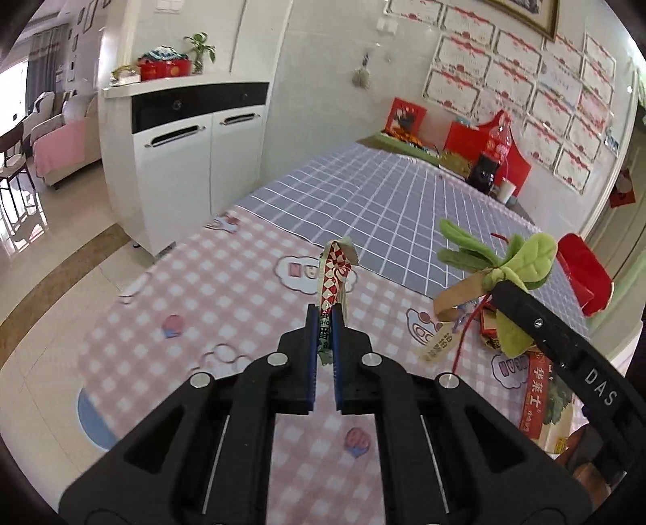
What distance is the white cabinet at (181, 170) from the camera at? From the lens, the white cabinet at (181, 170) is about 95 cm away.
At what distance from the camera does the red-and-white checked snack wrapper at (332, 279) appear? Relative to the camera, the red-and-white checked snack wrapper at (332, 279) sits at a depth of 13 cm.
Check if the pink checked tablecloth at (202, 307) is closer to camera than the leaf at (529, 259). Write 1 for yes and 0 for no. 0
